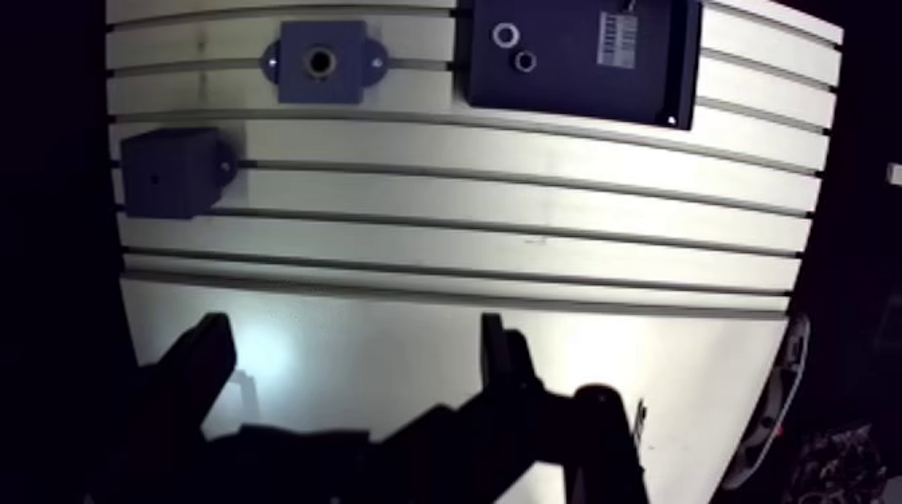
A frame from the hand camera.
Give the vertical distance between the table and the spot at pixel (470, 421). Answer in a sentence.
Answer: It's 39.1 centimeters up.
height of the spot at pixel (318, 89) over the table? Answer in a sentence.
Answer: It's 2.8 centimeters up.
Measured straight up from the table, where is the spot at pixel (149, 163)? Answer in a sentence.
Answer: It's 6.9 centimeters up.
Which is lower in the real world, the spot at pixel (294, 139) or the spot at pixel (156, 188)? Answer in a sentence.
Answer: The spot at pixel (294, 139) is lower.
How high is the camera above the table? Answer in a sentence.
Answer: It's 47.8 centimeters up.
